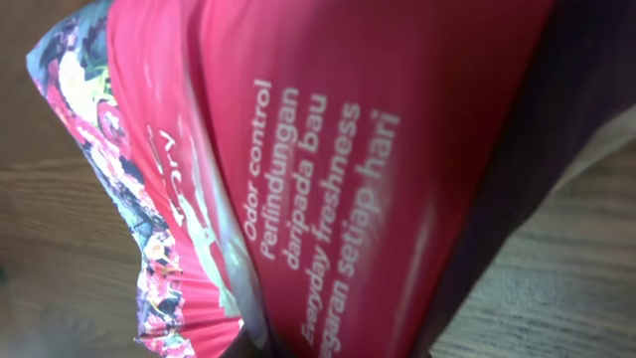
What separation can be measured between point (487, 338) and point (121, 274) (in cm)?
24.3

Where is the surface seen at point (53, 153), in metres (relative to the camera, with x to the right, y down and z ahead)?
(-0.189, -0.017, 0.230)

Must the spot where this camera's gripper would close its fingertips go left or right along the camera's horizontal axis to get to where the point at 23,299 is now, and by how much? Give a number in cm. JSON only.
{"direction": "left", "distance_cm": 34.8}

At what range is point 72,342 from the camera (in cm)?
34.8

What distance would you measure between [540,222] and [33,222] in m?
0.377

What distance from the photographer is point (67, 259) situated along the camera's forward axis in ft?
0.920

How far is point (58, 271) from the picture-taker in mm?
300

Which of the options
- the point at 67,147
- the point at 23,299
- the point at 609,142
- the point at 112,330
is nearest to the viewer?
the point at 609,142

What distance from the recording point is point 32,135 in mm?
237

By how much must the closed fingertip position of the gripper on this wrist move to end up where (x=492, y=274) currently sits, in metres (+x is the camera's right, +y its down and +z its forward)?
(0.061, -0.001, 0.016)

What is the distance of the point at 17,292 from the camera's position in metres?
0.383

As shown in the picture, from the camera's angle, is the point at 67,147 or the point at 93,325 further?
the point at 93,325

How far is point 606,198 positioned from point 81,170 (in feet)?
0.898

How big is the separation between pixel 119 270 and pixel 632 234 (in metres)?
0.284

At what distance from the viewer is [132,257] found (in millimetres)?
224

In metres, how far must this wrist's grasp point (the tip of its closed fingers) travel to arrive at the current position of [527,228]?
0.070

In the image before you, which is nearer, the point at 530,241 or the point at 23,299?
the point at 530,241

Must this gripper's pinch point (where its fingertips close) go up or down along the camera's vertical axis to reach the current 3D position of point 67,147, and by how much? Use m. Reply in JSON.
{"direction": "up", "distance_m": 0.055}

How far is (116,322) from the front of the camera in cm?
27.3

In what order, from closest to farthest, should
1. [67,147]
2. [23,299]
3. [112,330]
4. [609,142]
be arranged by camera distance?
[609,142]
[67,147]
[112,330]
[23,299]

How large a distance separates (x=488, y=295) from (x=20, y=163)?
13.48 inches

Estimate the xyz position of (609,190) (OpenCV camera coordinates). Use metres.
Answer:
(0.081, 0.004, 0.088)

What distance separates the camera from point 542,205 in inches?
3.80

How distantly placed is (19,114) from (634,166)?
34.1 centimetres

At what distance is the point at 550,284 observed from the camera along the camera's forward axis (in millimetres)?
103

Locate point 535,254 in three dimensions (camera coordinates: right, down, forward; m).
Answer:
(0.070, 0.024, 0.102)

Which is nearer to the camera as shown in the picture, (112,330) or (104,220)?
(104,220)
